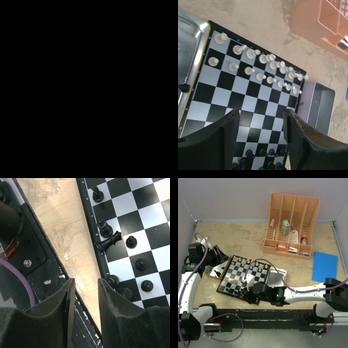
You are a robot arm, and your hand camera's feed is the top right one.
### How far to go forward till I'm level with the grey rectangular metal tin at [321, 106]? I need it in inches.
8.1in.

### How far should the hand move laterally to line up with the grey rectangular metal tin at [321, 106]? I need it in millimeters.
Right 171mm.

